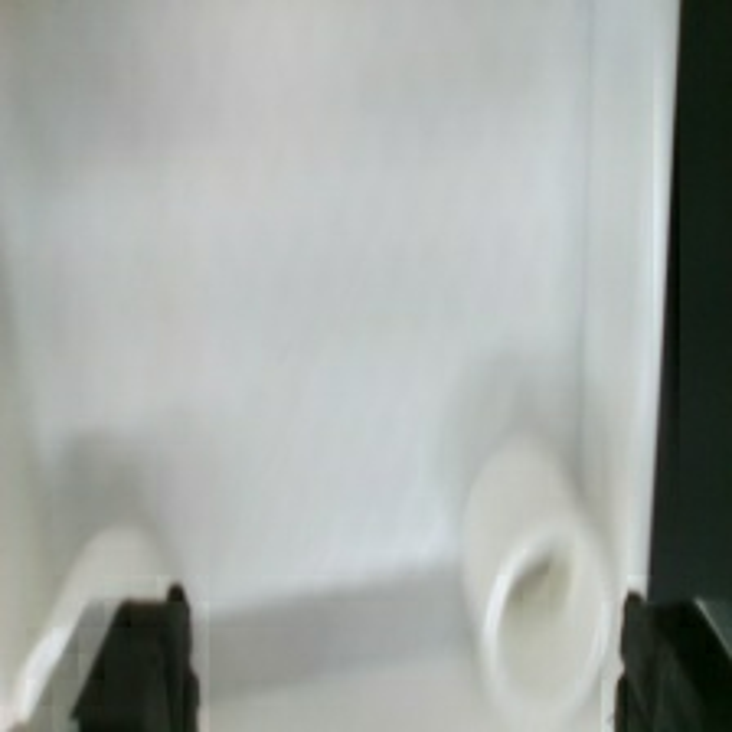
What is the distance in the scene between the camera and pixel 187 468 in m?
0.147

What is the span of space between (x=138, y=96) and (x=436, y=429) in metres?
0.094

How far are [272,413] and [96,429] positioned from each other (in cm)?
4.8

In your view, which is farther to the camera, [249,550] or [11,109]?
[249,550]

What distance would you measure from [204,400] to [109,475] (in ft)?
0.095

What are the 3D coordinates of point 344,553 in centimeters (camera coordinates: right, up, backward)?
(-0.8, -3.3, -15.6)

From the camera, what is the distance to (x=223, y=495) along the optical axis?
0.490 feet

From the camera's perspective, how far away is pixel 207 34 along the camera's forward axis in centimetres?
12.8

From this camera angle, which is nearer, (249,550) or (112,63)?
(112,63)

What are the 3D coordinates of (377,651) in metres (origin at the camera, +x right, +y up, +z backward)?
(0.002, -0.052, -0.164)

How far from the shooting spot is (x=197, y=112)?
5.15 inches

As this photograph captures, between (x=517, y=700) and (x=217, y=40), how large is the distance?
5.30 inches

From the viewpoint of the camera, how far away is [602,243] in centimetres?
14.6

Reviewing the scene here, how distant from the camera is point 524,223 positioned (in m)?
0.144

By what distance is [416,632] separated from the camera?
16.4 cm

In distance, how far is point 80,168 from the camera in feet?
0.429

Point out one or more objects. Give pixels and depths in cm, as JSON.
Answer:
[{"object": "round socket", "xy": [540, 589], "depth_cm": 16.2}]
